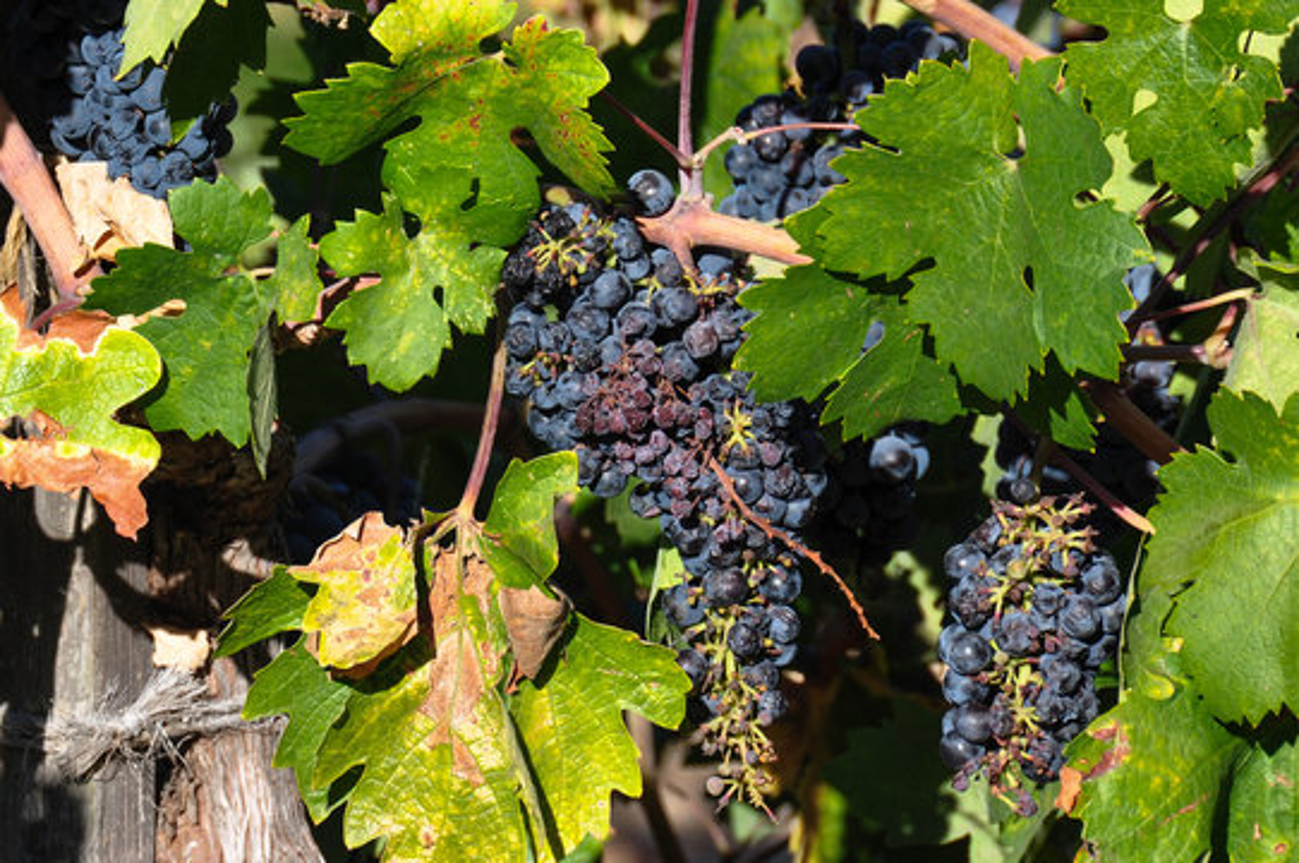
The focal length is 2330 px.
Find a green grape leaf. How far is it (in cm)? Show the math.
Pixel: (988, 219)
Edge pixels: (895, 82), (1106, 377)
Apparent span = √((1106 − 895)² + (377 − 82)²) = 363 px
Physical span ≈ 11.0 cm
Depth = focal length × physical span / apparent span = 2330 × 11.0 / 363 = 70.6 cm
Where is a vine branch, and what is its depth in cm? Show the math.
Pixel: (792, 545)
Edge pixels: (708, 466), (878, 634)
Apparent span = √((878 − 708)² + (634 − 466)²) = 239 px
Physical span ≈ 7.5 cm
Depth = focal length × physical span / apparent span = 2330 × 7.5 / 239 = 73.1 cm
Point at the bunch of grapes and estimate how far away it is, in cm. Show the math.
Pixel: (677, 451)
Edge pixels: (576, 207), (758, 801)
Apparent span = √((758 − 576)² + (801 − 207)²) = 621 px
Physical span ≈ 19.7 cm
Depth = focal length × physical span / apparent span = 2330 × 19.7 / 621 = 73.9 cm
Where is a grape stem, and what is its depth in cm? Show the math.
Pixel: (485, 435)
Edge pixels: (466, 521), (504, 341)
Apparent span = √((504 − 466)² + (521 − 341)²) = 184 px
Physical span ≈ 6.0 cm
Depth = focal length × physical span / apparent span = 2330 × 6.0 / 184 = 76.0 cm
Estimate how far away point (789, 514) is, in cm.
74.2
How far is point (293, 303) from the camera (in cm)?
74.3
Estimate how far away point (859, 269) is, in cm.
70.7
